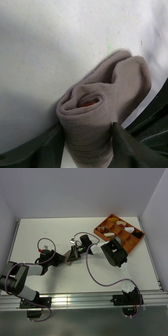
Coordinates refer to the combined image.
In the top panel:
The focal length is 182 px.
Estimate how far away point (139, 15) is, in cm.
19.5
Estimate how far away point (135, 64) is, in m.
0.187
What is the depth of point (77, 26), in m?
0.135
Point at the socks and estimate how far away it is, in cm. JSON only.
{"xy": [92, 131], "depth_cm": 13.6}
